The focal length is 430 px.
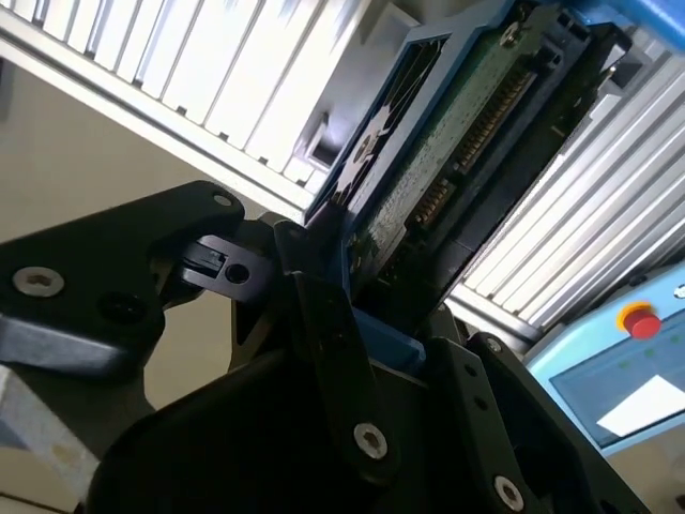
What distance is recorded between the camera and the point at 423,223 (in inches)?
4.55

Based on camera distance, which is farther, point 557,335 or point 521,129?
point 557,335

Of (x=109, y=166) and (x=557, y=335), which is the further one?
(x=109, y=166)

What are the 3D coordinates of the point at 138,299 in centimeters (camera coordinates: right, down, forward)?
(-3.5, 0.8, 7.3)

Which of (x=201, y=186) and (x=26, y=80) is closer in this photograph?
(x=201, y=186)

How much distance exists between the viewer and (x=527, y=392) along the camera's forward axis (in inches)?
4.12

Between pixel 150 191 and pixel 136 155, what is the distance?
0.110 meters

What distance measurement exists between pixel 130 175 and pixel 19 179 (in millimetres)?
349

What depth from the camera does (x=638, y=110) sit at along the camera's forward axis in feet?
1.192

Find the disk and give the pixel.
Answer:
(448, 161)

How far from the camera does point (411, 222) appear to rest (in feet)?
0.382

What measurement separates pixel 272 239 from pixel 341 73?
10.64 inches

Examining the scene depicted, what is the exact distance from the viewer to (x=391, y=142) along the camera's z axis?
0.472 feet

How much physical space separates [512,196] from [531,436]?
0.192 ft

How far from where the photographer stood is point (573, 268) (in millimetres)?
440

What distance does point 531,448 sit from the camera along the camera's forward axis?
0.098 m

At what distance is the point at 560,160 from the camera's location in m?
0.385

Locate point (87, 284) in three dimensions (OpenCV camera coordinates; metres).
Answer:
(-0.042, 0.005, 0.070)
